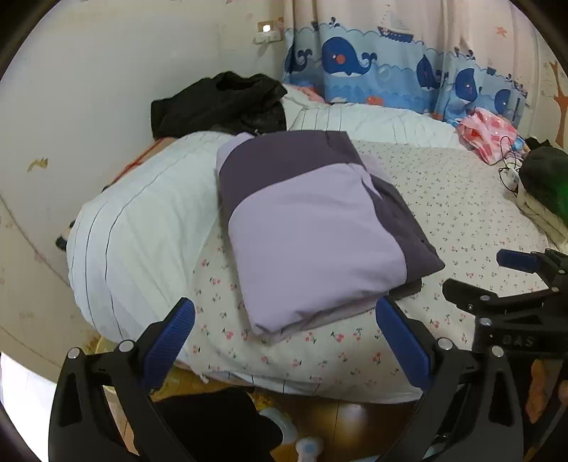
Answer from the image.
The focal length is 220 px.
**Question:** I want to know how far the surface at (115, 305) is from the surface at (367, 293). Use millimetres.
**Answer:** approx 380 mm

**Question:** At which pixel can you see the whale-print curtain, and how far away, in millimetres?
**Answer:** (398, 71), 768 mm

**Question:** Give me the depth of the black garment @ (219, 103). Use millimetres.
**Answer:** The depth is 603 mm.

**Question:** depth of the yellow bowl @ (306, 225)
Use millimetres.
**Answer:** There isn't a yellow bowl in this view.

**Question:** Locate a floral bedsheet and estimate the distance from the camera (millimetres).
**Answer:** (458, 198), 451 mm

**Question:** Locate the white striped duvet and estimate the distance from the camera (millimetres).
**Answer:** (142, 231), 297 mm

